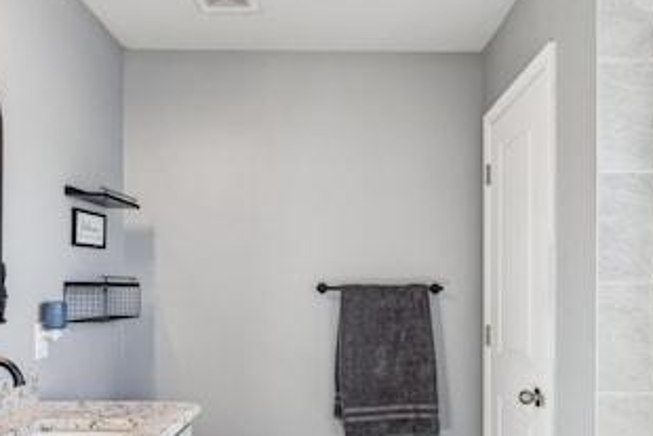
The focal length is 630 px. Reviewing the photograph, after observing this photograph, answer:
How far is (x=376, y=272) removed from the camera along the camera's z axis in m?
2.96

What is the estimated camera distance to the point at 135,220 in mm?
3014

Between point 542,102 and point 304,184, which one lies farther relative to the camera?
point 304,184

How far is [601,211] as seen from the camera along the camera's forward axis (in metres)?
1.70

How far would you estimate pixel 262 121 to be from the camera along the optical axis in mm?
3054

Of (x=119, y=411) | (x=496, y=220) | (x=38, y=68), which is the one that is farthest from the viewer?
(x=496, y=220)

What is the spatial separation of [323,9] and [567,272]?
1446 millimetres

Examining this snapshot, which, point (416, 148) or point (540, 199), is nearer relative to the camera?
point (540, 199)

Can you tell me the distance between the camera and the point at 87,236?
8.30 ft

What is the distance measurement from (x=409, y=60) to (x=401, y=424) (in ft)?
5.60

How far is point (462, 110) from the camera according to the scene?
9.97ft

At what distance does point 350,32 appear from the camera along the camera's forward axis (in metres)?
2.86

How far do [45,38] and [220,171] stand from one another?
3.16 feet

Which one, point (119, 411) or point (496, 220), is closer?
point (119, 411)

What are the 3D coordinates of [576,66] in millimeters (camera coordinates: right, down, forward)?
(734, -437, 1887)

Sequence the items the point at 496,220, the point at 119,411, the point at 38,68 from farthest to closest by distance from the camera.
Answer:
the point at 496,220 → the point at 38,68 → the point at 119,411

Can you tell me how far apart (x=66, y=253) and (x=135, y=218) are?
65 centimetres

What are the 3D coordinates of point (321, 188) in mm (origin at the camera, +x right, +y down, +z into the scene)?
(-21, -129, 3011)

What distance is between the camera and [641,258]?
168 cm

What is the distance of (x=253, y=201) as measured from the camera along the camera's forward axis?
3.01 meters

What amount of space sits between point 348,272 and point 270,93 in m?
0.92

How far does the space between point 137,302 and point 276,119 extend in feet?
3.54

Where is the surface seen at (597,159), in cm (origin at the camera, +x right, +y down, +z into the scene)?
(74, -16, 172)
